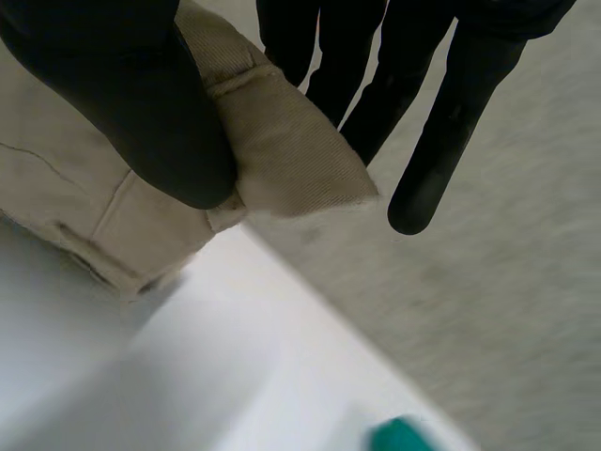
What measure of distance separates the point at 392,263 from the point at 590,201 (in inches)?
11.23

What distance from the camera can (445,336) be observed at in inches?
22.69

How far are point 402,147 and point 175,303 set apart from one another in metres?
0.401

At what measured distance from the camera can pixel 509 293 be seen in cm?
54.7

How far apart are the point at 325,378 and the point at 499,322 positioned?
0.304 m

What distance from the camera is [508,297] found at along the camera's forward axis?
1.796ft

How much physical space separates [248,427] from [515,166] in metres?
0.492

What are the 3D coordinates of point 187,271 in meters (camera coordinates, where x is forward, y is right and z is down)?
(0.408, -0.121, 0.054)

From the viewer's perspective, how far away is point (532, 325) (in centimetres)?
54.2

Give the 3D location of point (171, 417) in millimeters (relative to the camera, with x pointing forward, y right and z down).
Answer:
(246, -84, 131)

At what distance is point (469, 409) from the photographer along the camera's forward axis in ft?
1.894

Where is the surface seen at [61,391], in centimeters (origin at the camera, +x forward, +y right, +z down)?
(21.4, -13.8, 9.9)

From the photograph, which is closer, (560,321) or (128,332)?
(128,332)

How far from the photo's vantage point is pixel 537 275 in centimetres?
53.5

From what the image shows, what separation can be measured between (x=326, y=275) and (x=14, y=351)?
0.457m

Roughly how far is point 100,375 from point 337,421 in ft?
0.779

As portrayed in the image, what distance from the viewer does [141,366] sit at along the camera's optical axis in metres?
0.264

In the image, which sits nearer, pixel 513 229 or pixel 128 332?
pixel 128 332

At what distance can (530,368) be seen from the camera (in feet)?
1.801

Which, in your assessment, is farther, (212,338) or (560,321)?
(560,321)

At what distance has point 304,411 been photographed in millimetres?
346
